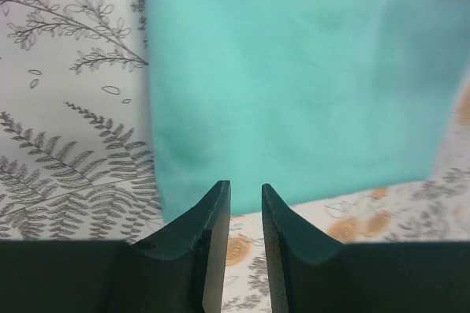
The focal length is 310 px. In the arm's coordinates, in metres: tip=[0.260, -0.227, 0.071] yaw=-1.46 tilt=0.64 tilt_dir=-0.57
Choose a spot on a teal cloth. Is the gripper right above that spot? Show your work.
Teal cloth: pixel (305, 76)
Spot straight below the gripper: (214, 158)
Error right in the picture ≈ 0.056 m
Error up in the picture ≈ 0.045 m
Picture right, in the arm's axes = (cos(yaw), sin(yaw)) = (cos(-1.46), sin(-1.46)) = (0.111, -0.994)
Picture up, in the arm's axes = (-sin(yaw), cos(yaw)) = (0.994, 0.111)
Move = error right * picture right + error up * picture up = 0.056 * (0.111, -0.994) + 0.045 * (0.994, 0.111) = (0.051, -0.051) m
New position = tip + move = (0.260, -0.227) + (0.051, -0.051) = (0.311, -0.278) m
Length of the move = sqrt(0.051^2 + (-0.051)^2) = 0.072 m
Lined up (within 0.02 m)? 0.072 >= 0.02, so no
